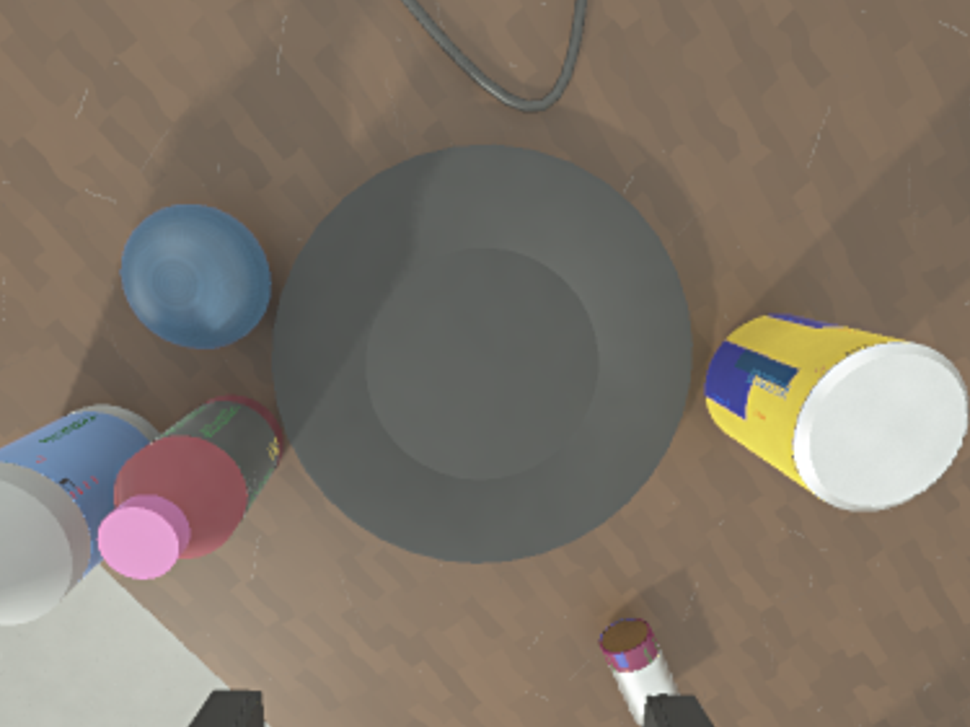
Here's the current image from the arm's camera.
1. From the tips of the fingers, how far forward along the approach axis is the bottle at 1,534 (inches)? Leave out the unit.
5.6
2. From the tips of the fingers, how far forward along the approach axis is the ball (inches)? Leave out the unit.
8.2
3. From the tips of the fingers, how far forward along the approach axis is the battery (inches)? Leave out the unit.
9.9
